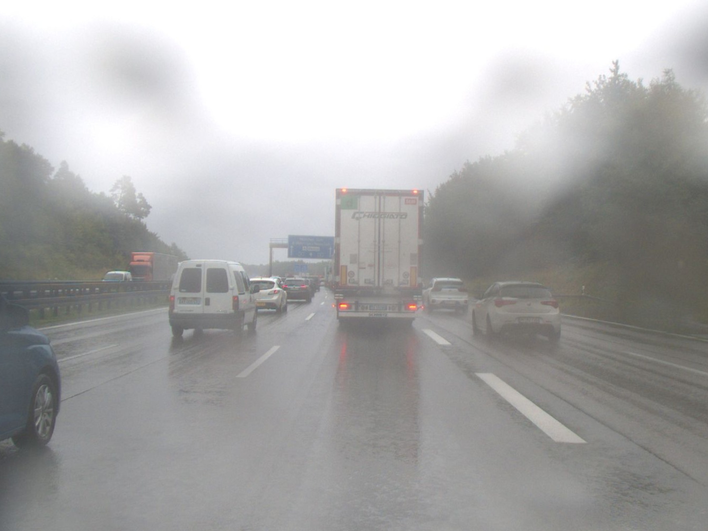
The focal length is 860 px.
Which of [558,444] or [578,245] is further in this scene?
[578,245]

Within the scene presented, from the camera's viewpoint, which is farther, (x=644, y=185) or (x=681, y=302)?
(x=644, y=185)

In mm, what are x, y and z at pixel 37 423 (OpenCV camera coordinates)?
(-2700, 1282, 7421)

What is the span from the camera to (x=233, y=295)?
69.8ft

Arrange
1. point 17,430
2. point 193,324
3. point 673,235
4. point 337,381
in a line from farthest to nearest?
point 673,235 > point 337,381 > point 193,324 > point 17,430

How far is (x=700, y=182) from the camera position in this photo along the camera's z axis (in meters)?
71.4

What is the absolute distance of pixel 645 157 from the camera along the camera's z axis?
57.8m

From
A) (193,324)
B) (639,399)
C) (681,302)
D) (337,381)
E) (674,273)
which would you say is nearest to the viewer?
(639,399)

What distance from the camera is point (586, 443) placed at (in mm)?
8154

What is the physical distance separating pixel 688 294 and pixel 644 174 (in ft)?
31.1

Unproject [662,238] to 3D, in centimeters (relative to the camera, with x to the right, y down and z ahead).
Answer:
(2121, -178, 5813)

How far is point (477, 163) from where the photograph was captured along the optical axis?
2459 cm

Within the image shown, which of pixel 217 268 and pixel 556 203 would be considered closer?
pixel 217 268

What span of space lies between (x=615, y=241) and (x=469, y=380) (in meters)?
36.0

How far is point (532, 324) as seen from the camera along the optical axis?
19807 millimetres

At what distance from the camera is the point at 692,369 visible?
49.3ft

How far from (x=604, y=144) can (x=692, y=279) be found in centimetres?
1229

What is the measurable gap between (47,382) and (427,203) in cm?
1818

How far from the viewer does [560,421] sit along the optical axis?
9.17 metres

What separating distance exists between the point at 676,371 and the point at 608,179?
5537 cm

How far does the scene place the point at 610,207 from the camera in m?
56.2

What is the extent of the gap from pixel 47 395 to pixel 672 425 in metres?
6.25

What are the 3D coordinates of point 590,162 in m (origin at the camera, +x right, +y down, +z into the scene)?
(19.14, -7.98, 68.61)
